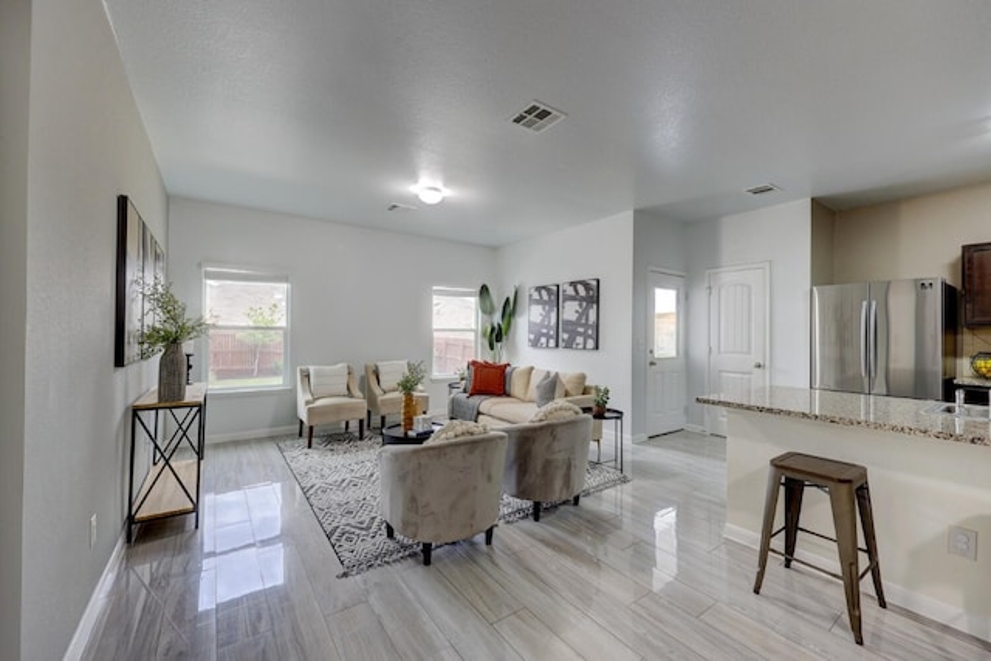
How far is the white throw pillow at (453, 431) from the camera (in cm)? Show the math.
Opposite edges: (427, 441), (489, 429)
True size ≈ 35.7 cm
Apparent size = sqrt((489 - 427)^2 + (441 - 429)^2) = 63 px
Focal length ≈ 420 px
Distance from the camera = focal length * true size / apparent size = 420 * 35.7 / 63 = 238.0 cm
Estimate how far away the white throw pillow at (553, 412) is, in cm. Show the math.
Opposite edges: (529, 420), (582, 411)
True size ≈ 37.7 cm
Apparent size = sqrt((582 - 529)^2 + (420 - 411)^2) = 54 px
Distance from the camera = focal length * true size / apparent size = 420 * 37.7 / 54 = 293.2 cm
